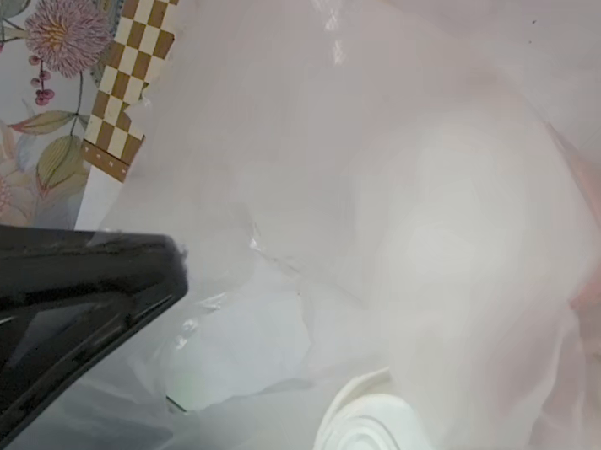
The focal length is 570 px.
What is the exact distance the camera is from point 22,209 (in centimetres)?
79.2

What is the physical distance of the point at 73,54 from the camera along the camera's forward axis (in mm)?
771

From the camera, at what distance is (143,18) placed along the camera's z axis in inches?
25.34

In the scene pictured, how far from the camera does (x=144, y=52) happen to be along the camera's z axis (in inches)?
25.07

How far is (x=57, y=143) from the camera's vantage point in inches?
31.18

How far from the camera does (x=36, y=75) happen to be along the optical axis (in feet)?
2.48

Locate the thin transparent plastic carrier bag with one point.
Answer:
(441,182)

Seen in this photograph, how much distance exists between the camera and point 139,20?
64.9 cm

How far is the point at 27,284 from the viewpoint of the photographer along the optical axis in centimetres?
14.0
